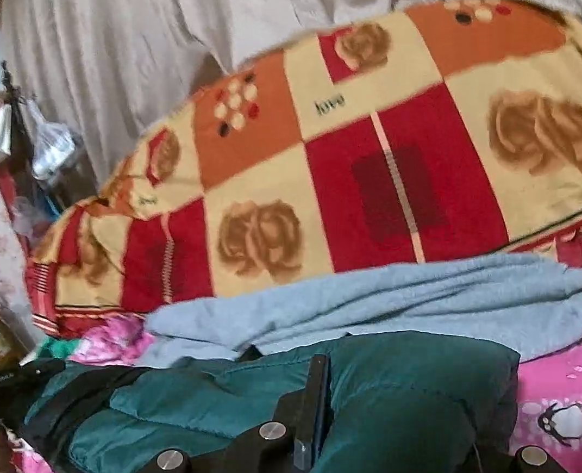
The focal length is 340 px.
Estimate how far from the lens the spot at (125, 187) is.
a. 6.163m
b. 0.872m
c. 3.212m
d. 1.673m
b
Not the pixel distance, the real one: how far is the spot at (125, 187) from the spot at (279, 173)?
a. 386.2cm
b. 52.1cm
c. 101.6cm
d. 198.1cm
b
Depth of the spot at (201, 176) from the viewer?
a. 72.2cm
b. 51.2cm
a
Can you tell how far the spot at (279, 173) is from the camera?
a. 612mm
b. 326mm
a
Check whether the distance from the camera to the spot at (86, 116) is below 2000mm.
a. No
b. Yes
b
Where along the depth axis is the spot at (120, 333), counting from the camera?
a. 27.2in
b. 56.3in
a
